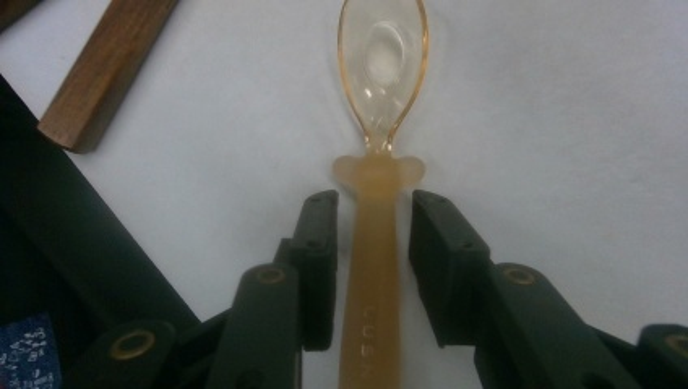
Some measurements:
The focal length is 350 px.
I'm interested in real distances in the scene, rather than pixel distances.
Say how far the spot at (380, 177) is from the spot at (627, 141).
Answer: around 78 mm
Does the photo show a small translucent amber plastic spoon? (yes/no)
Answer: yes
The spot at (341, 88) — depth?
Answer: around 117 mm
